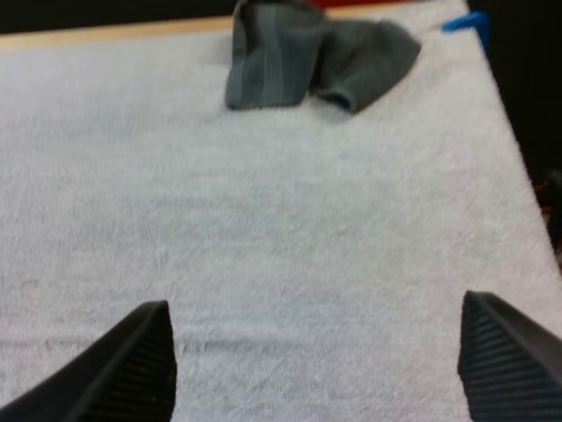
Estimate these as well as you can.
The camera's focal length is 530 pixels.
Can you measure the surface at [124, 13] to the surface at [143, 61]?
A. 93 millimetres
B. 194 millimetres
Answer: B.
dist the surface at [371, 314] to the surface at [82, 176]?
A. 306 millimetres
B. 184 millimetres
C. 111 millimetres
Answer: A.
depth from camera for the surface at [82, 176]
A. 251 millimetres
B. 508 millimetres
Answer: B.
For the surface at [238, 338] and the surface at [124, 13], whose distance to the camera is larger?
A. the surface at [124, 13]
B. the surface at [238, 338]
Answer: A.
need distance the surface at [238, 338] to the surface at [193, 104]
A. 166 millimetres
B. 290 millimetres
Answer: B.
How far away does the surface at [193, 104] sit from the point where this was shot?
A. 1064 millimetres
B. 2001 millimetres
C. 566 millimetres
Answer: C.
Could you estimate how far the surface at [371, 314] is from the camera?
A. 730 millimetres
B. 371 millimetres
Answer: B.
